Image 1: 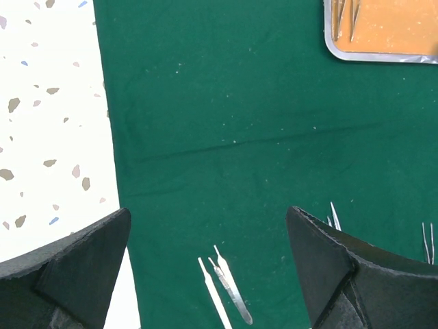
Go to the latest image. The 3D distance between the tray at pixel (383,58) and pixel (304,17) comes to 14.5 centimetres.
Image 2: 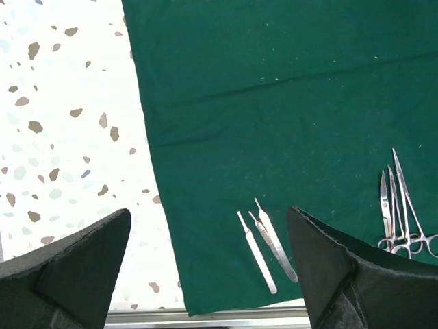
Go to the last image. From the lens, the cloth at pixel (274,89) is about 34.7 centimetres away.
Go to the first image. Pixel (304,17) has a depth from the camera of 42.6 centimetres.
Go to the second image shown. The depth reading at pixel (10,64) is 36.0 centimetres.
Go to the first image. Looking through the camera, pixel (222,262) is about 39.9 centimetres away.
